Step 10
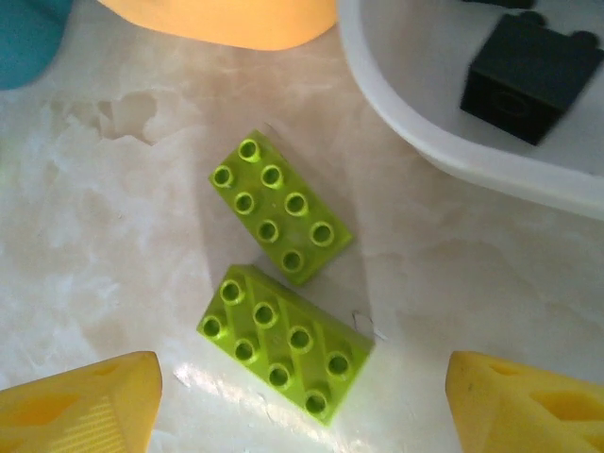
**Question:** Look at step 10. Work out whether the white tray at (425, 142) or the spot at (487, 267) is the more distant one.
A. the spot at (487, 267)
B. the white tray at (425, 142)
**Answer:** A. the spot at (487, 267)

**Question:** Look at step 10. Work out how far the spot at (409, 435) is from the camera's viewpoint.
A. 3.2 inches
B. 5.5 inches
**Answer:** B. 5.5 inches

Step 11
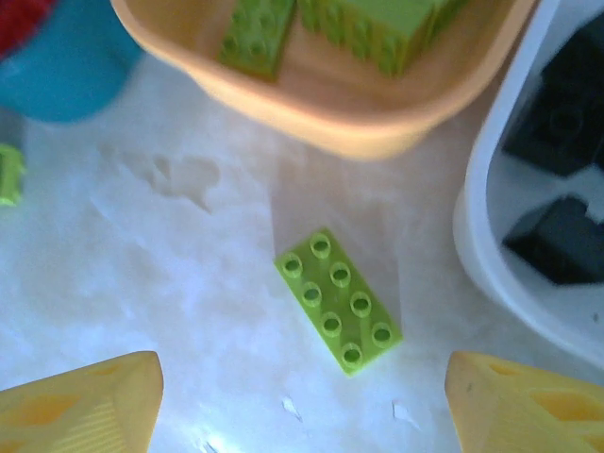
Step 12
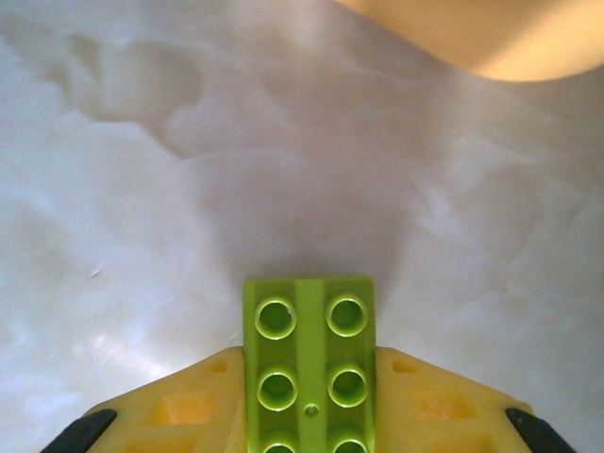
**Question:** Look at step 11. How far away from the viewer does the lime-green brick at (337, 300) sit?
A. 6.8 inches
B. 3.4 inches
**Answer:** A. 6.8 inches

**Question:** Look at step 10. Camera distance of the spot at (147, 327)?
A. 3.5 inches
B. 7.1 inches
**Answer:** B. 7.1 inches

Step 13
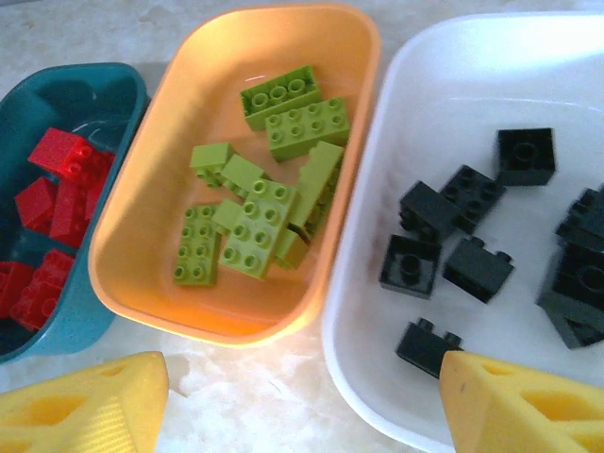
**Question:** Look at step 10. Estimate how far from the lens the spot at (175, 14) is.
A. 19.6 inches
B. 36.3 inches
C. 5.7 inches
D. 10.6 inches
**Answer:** C. 5.7 inches

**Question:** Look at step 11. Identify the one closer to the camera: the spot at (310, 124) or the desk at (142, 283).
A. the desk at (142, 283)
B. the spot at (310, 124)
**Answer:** B. the spot at (310, 124)

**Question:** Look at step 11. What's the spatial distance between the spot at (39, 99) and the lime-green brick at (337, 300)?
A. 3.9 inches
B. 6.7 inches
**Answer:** B. 6.7 inches

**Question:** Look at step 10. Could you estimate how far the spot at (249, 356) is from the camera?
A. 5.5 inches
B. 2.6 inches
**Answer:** A. 5.5 inches

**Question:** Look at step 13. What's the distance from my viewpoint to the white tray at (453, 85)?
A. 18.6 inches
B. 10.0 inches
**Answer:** B. 10.0 inches

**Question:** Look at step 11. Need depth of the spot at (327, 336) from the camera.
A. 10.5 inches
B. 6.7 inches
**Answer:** B. 6.7 inches

